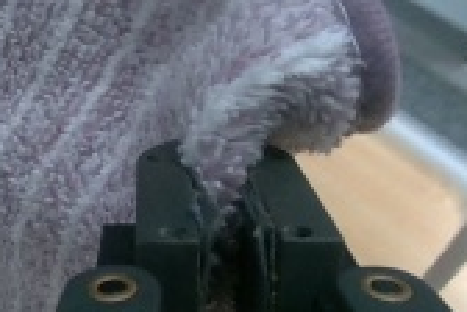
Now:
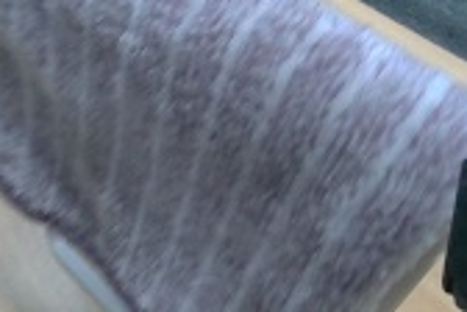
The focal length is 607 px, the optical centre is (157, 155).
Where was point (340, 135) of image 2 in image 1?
moved
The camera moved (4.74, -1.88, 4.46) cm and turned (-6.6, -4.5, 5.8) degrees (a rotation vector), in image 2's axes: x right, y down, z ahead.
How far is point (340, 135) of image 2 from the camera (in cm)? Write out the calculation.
Same point in image 1: it moved, so can't triangulate
Depth by eye ≈ 12.8 cm
